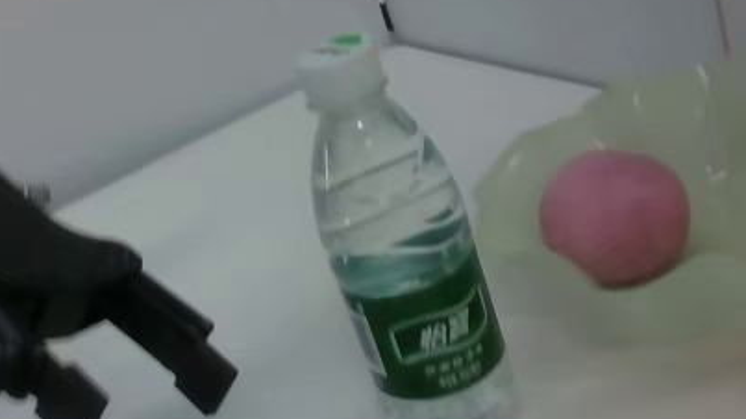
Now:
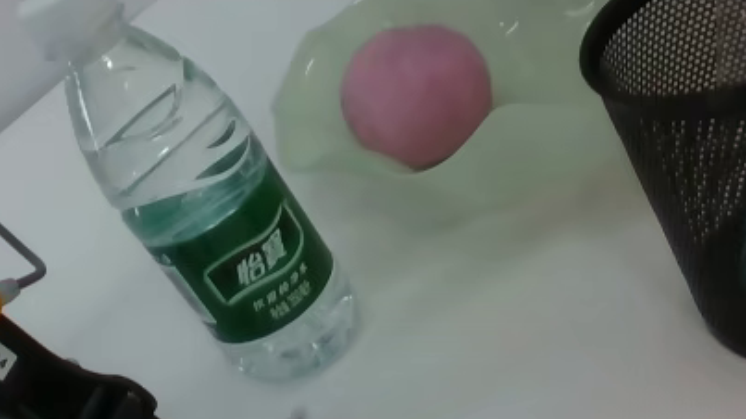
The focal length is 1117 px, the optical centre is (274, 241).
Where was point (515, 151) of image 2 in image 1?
[706, 295]
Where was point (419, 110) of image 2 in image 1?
[617, 232]
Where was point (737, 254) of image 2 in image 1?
out of view
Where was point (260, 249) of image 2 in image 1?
[446, 321]
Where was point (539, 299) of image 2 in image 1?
out of view
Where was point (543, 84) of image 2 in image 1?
[737, 237]
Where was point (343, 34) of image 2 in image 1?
[555, 142]
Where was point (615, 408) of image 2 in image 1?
out of view
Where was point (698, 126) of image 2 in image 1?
out of view
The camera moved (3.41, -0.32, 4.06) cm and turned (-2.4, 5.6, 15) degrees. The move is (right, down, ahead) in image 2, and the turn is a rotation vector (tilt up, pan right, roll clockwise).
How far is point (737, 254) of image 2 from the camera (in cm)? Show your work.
In image 1: out of view, so can't triangulate
Depth ~ 31.5 cm
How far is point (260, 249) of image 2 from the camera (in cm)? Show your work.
In image 1: (446, 321)
Lens distortion: small
Corrected for the turn = (446, 321) rotated by (2.4, -5.6, -15) degrees = (345, 241)
Disparity in x = 345 - 260 = 85 px
Pixels from centre = 345 - 274 = 71 px
Depth = (focal length * move right - pixels from centre * move ahead) / disparity = (1117 * 3.41 - 71 * 4.06) / 85 = (3808.97 - 288.26) / 85 = 3520.71 / 85 = 41.4 cm
